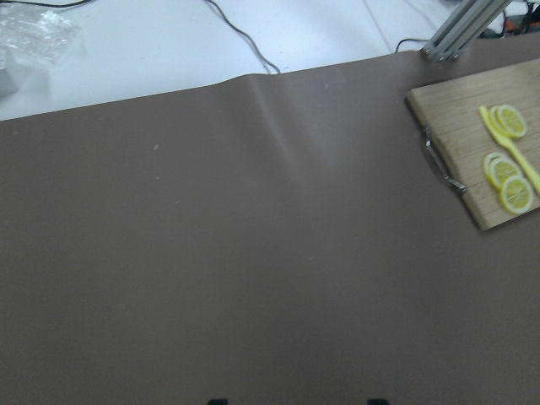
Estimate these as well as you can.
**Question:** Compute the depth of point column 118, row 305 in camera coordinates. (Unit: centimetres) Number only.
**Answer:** 43.0

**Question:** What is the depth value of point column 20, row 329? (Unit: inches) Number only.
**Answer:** 15.9

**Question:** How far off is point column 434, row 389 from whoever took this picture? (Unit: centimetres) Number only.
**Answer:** 46.9

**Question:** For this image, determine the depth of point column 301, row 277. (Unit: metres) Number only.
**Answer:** 0.479

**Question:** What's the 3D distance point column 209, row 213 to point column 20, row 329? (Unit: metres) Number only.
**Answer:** 0.233

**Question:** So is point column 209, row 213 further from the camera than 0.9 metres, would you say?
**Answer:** No.

